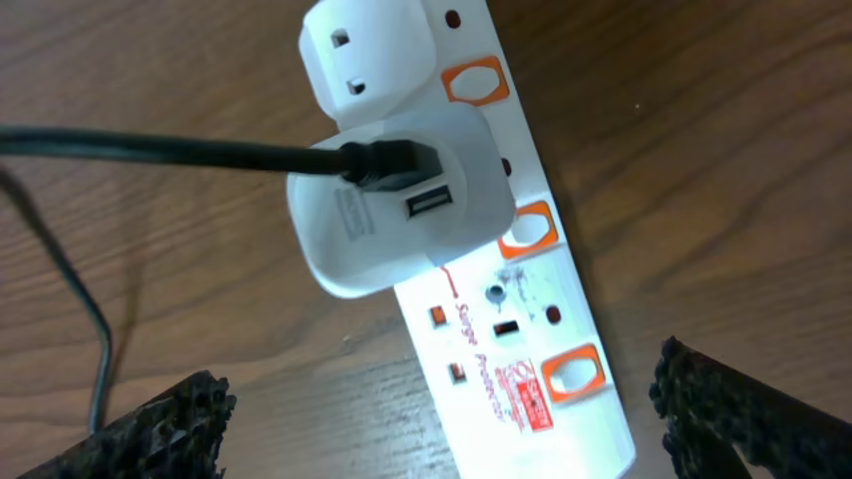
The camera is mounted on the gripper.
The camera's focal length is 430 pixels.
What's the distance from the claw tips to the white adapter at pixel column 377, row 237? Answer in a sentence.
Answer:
Right now, the white adapter at pixel column 377, row 237 is 0.050 m from the gripper tips.
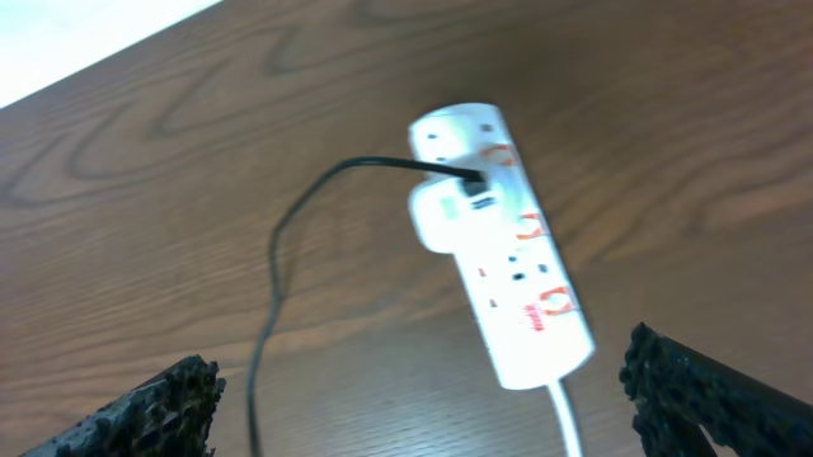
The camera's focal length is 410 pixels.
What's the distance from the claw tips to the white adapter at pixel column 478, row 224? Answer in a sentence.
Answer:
Right now, the white adapter is 0.182 m from the gripper tips.
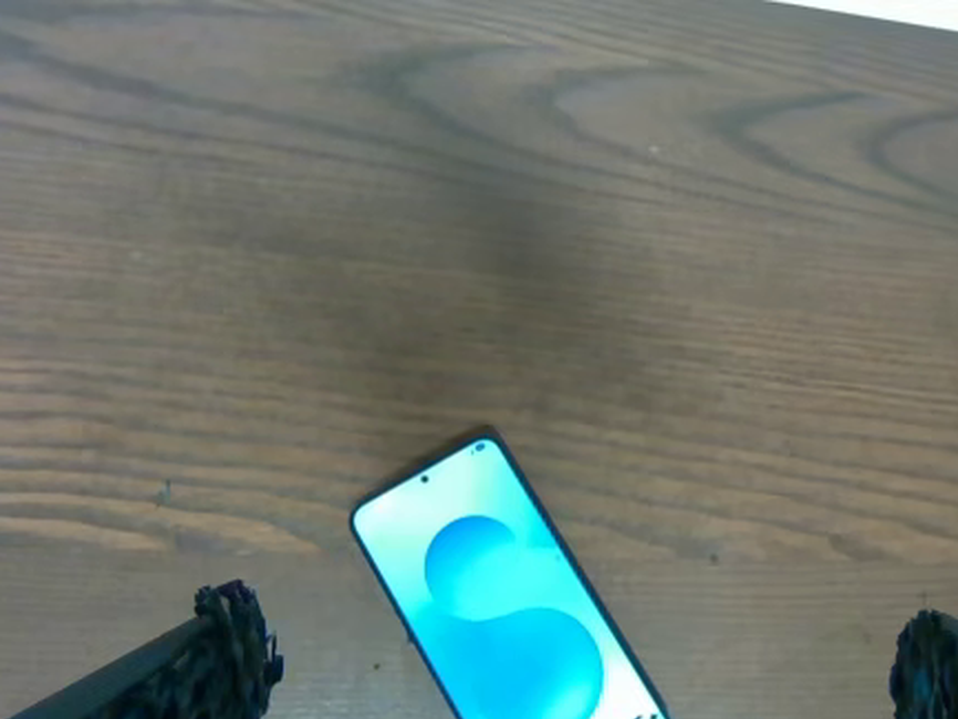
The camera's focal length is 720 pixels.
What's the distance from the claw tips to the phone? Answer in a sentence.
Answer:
Right now, the phone is 0.226 m from the gripper tips.
